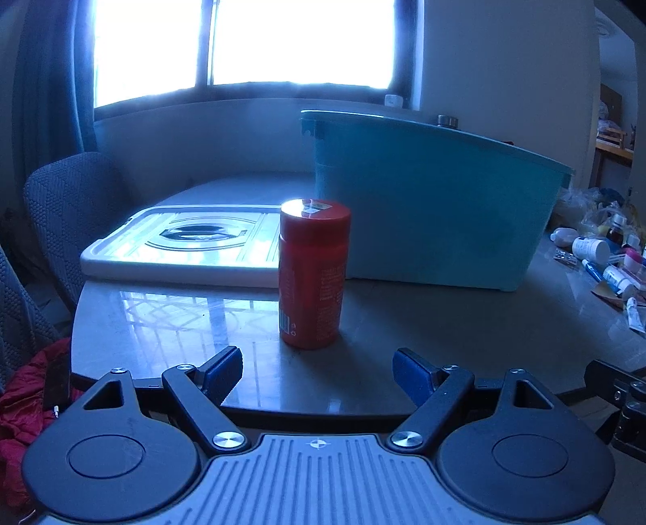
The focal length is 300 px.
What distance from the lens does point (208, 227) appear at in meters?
0.42

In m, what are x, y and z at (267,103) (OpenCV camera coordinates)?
(-0.162, -0.538, 0.812)

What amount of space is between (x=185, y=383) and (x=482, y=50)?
3.707ft

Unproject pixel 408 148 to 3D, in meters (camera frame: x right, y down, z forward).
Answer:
(0.078, -0.115, 0.241)

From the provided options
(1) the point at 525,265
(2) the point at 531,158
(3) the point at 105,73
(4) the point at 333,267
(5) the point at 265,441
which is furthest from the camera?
(3) the point at 105,73

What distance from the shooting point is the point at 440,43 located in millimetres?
678

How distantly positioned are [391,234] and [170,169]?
900 mm

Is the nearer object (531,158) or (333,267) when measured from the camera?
(333,267)

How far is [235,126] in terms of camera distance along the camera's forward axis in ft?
2.77

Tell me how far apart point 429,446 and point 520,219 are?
1.000 feet

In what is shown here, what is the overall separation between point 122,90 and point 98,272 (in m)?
1.06

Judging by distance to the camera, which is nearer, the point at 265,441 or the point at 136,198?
the point at 265,441

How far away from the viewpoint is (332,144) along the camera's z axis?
25.2 cm

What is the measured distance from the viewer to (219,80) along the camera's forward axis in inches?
35.02

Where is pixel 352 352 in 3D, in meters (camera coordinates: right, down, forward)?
(0.026, 0.058, 0.234)

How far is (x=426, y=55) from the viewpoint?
0.71 meters

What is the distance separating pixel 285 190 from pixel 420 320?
1.645 feet

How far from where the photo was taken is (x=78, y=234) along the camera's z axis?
633 mm

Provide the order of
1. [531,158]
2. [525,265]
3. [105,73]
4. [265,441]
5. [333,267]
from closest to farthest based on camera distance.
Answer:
[265,441] → [333,267] → [531,158] → [525,265] → [105,73]

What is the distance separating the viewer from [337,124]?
237mm

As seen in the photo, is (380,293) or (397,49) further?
(397,49)

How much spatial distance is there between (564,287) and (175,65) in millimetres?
1304

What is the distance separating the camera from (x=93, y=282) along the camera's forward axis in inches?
11.51
